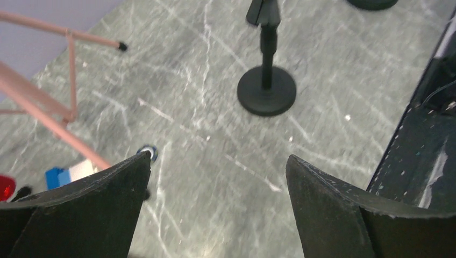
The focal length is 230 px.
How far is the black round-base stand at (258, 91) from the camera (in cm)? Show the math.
Physical size ≈ 10.7 cm
Edges: (237, 91), (296, 91)
Size in the image = 296 − 237 = 59 px
Depth = focal length × physical size / size in the image = 230 × 10.7 / 59 = 41.7 cm
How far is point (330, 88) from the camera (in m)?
0.43
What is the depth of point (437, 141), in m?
0.36
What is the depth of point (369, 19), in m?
0.49
